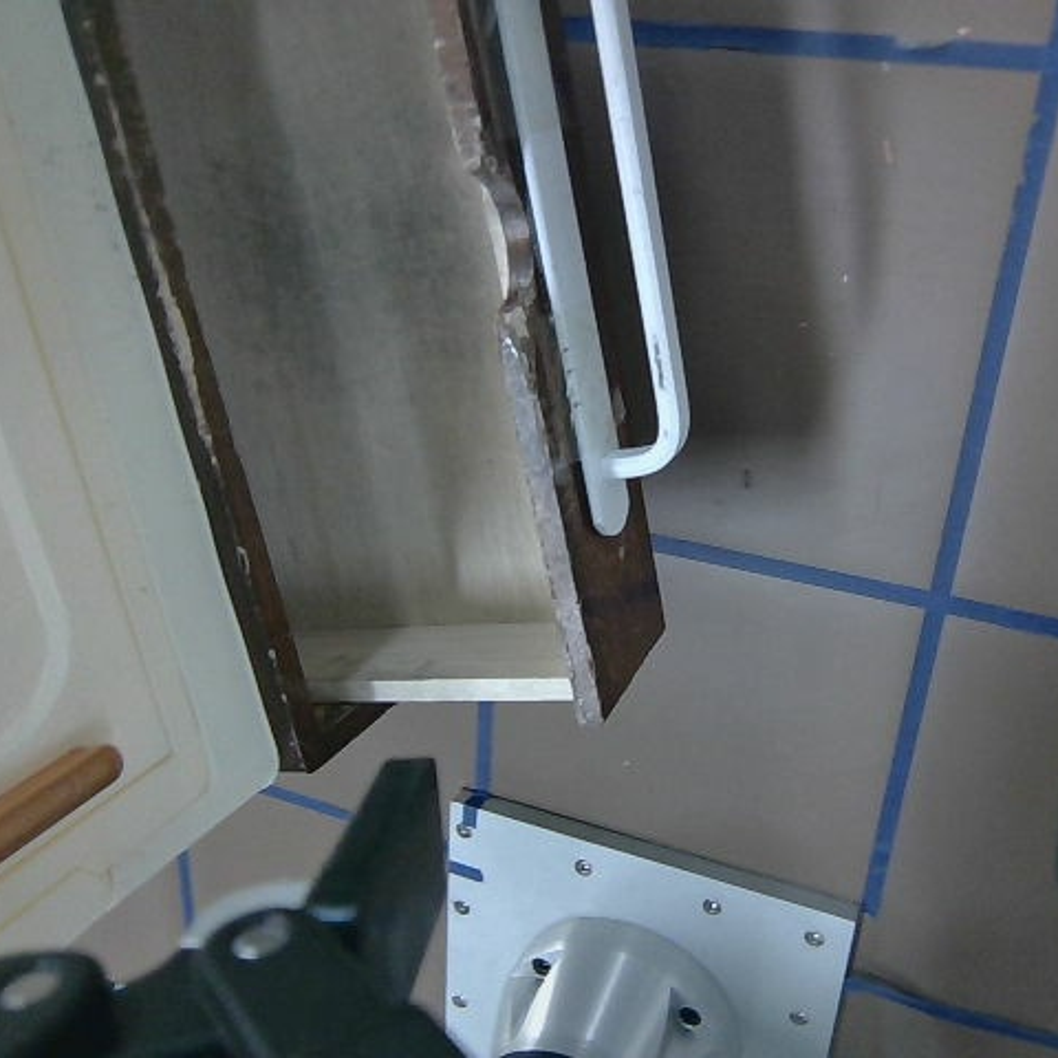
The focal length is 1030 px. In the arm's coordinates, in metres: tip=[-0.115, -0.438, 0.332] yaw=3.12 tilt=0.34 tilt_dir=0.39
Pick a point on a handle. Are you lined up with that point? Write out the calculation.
Handle: at (609, 463)
Where the gripper would land: (949, 370)
Error right in the image: about -0.093 m
Error up in the image: about -0.003 m
Image right, in the arm's axes = (cos(yaw), sin(yaw)) = (cos(3.12), sin(3.12)) = (-1.000, 0.022)
Image up, in the arm's axes = (-sin(yaw), cos(yaw)) = (-0.022, -1.000)
Move = error right * image right + error up * image up = -0.093 * (-1.000, 0.022) + (-0.003) * (-0.022, -1.000) = (0.093, 0.001) m
Goal = tip + move = (-0.115, -0.438) + (0.093, 0.001) = (-0.022, -0.437) m
Distance to move = sqrt(0.093^2 + 0.001^2) = 0.093 m
Lined up (within 0.02 m)? 0.093 >= 0.02, so no
